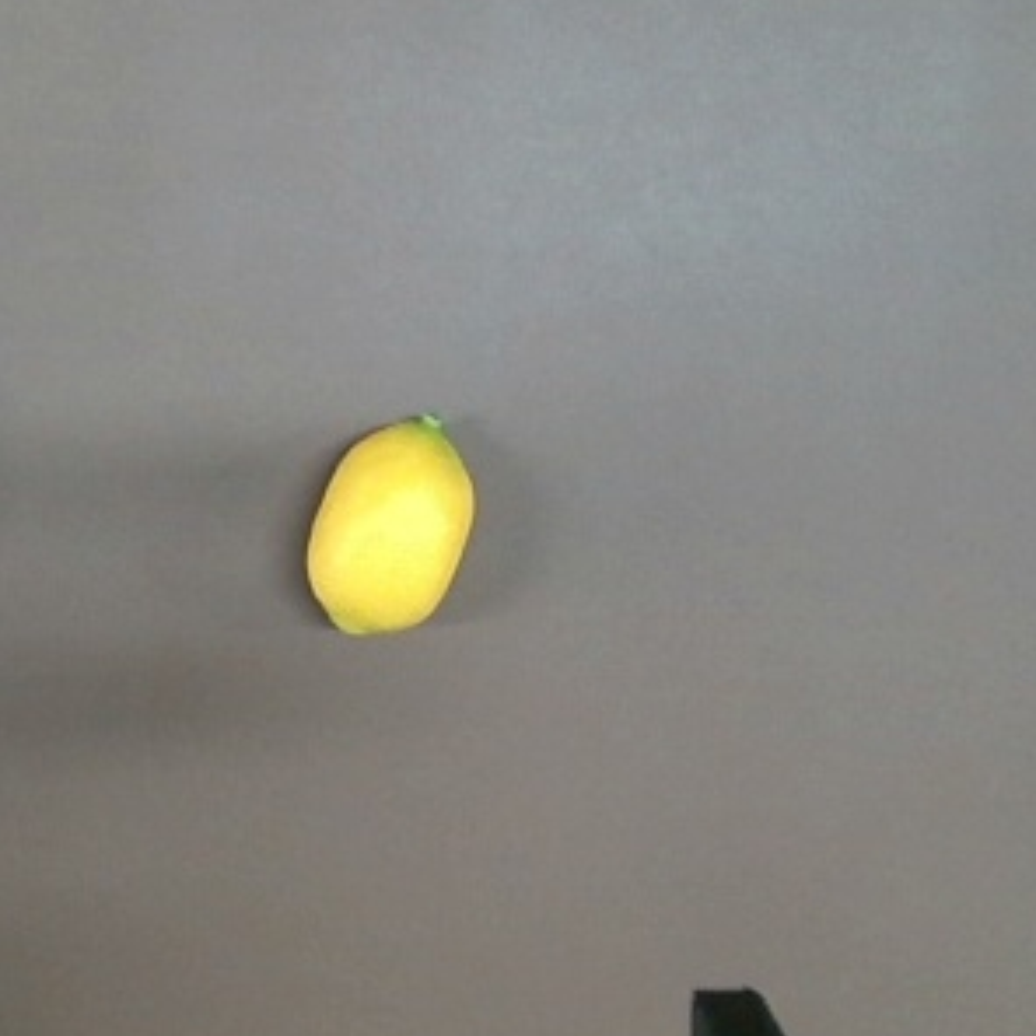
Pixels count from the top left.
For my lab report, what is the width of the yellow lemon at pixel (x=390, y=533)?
About 2.3 in across.
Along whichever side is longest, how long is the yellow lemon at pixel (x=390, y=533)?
Probably 3.7 in.
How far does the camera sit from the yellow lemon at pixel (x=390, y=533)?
Somewhere near 20.9 in.
